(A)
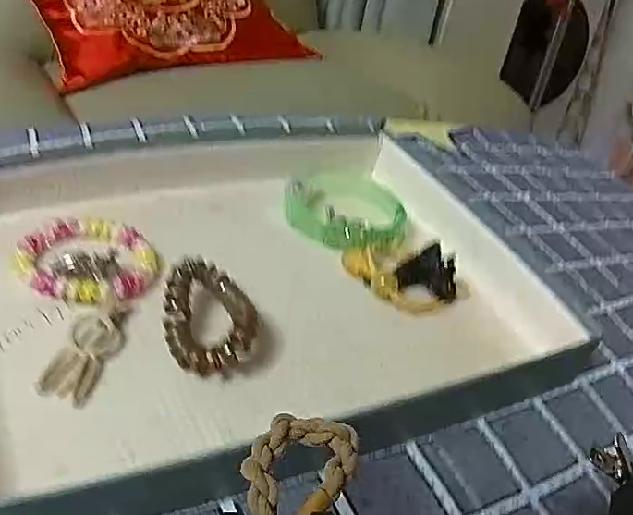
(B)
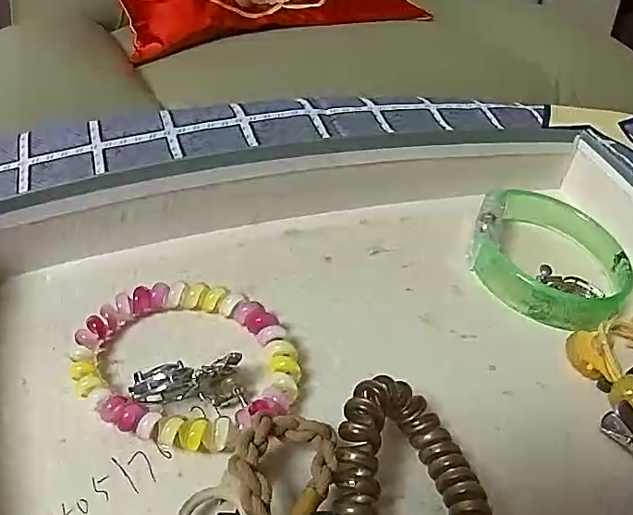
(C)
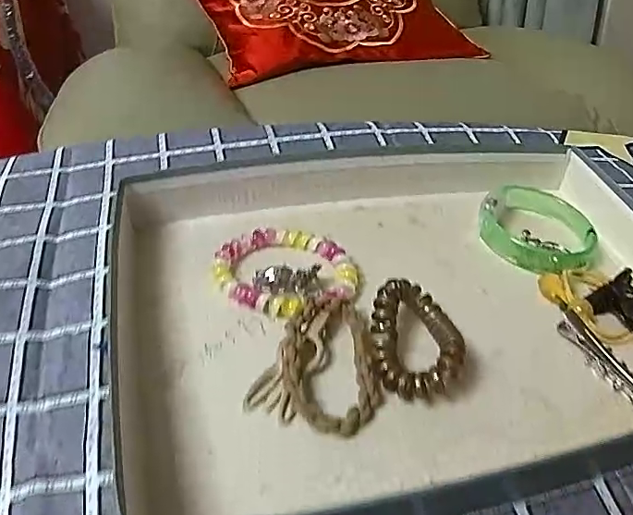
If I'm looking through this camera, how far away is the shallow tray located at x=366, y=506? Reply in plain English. 15.6 centimeters or so.
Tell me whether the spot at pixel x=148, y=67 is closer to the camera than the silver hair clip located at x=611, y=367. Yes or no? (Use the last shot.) no
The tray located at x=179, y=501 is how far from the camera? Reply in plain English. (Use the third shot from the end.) The camera is 16.8 centimeters from the tray located at x=179, y=501.
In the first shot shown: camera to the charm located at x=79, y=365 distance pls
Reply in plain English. Around 20.9 centimeters.
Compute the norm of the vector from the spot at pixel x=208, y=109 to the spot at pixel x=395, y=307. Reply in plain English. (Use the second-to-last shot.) The distance is about 17.5 centimeters.
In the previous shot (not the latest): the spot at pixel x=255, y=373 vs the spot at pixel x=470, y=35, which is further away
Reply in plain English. The spot at pixel x=470, y=35, it's more distant.
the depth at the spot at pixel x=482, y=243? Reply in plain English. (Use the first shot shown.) Approximately 32.1 centimeters.
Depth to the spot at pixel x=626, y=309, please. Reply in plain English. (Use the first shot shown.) About 34.6 centimeters from the camera.
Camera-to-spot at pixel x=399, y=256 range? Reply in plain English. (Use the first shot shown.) That's 31.8 centimeters.
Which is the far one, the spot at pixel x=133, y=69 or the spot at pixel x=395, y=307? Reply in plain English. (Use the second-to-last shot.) It's the spot at pixel x=133, y=69.
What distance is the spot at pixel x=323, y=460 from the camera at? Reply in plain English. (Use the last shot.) About 20.0 centimeters from the camera.
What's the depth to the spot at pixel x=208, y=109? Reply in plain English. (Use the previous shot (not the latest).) Roughly 31.2 centimeters from the viewpoint.
